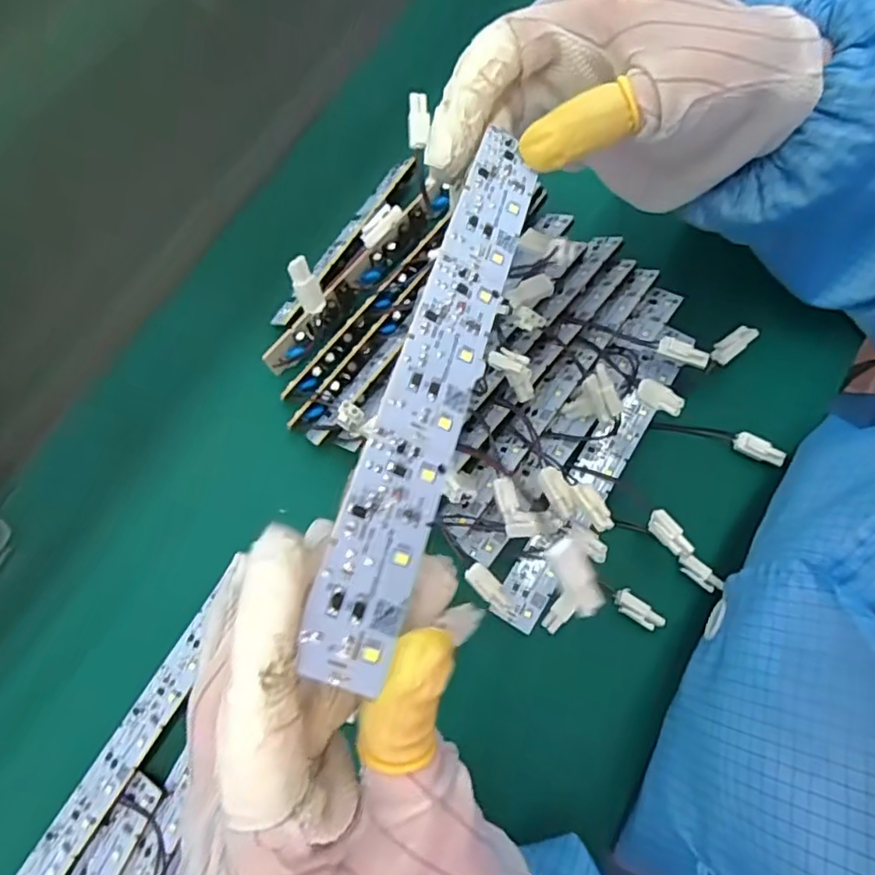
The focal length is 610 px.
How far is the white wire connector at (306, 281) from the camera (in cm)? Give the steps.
Edges: (290, 261), (320, 312)
Real size ≈ 2.8 cm
Size in pixels = sqrt((320 - 290)^2 + (312 - 261)^2) = 59 px
Depth = focal length * real size / size in pixels = 610 * 2.8 / 59 = 28.9 cm
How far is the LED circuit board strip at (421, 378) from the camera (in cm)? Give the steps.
Edges: (514, 137), (331, 684)
Real size ≈ 16.8 cm
Size in pixels = sqrt((514 - 331)^2 + (684 - 137)^2) = 577 px
Depth = focal length * real size / size in pixels = 610 * 16.8 / 577 = 17.8 cm
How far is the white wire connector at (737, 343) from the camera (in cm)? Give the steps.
Edges: (712, 362), (754, 327)
Real size ≈ 3.1 cm
Size in pixels = sqrt((754 - 712)^2 + (362 - 327)^2) = 55 px
Depth = focal length * real size / size in pixels = 610 * 3.1 / 55 = 34.4 cm
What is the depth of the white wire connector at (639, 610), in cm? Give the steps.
Edges: (616, 592), (662, 627)
Real size ≈ 3.0 cm
Size in pixels = sqrt((662 - 616)^2 + (627 - 592)^2) = 58 px
Depth = focal length * real size / size in pixels = 610 * 3.0 / 58 = 31.6 cm
